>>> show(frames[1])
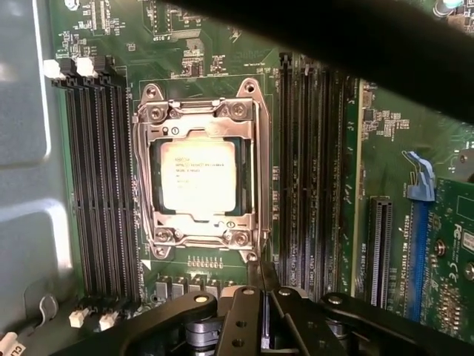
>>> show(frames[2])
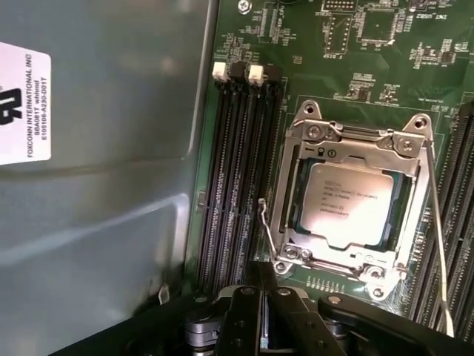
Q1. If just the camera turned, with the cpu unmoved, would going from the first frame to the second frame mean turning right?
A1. no

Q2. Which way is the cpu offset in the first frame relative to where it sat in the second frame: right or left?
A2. left

